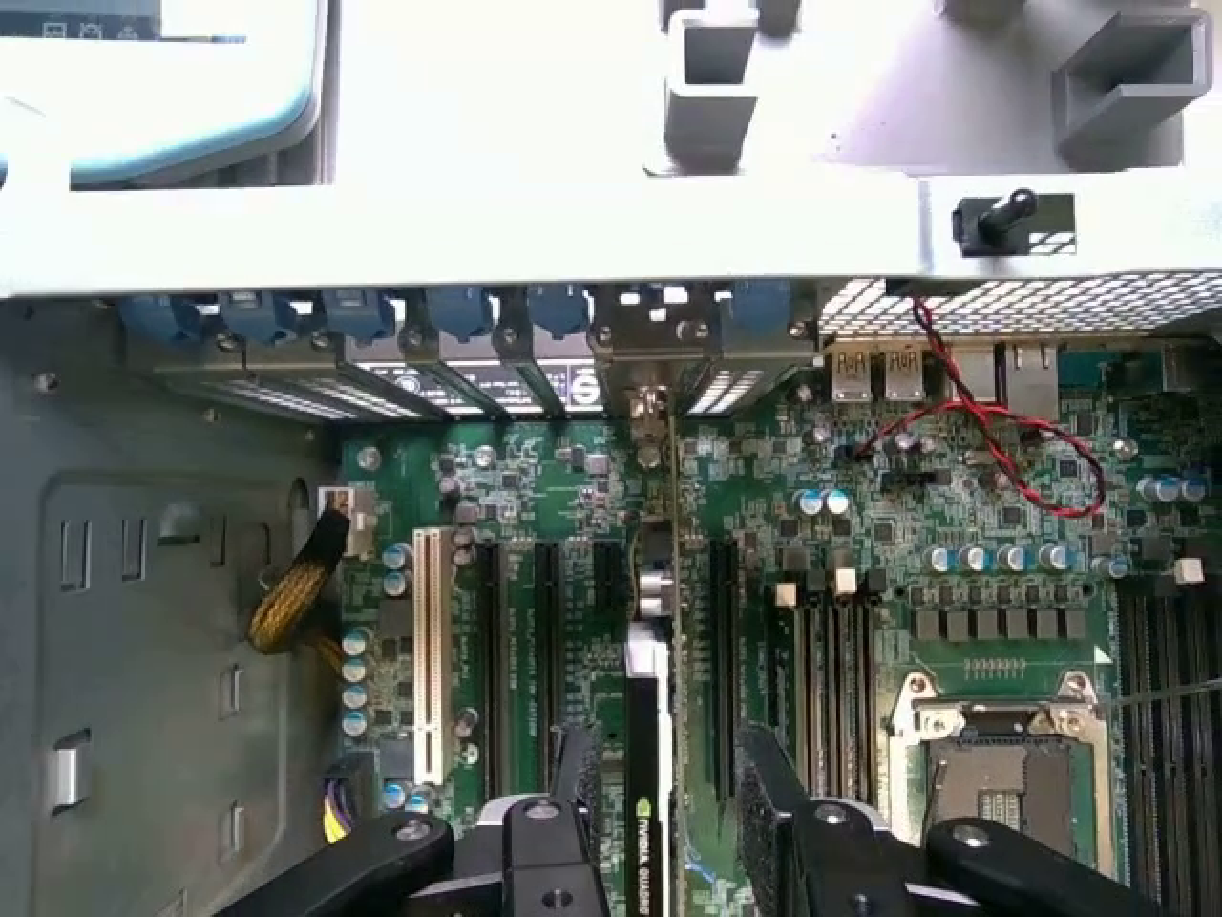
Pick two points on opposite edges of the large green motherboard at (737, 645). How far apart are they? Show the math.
True size ≈ 29.4 cm
Edge pixels: (349, 673), (1193, 613)
Size in pixels = √((1193 - 349)² + (673 - 613)²) = 846 px
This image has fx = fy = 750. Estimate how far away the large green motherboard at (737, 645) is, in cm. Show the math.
Depth = focal length × true size / size in pixels = 750 × 29.4 / 846 = 26.1 cm
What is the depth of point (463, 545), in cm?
26.2
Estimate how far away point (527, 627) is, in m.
0.268
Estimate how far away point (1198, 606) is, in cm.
25.9
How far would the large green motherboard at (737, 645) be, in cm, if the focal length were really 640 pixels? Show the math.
Depth = focal length × true size / size in pixels = 640 × 29.4 / 846 = 22.2 cm
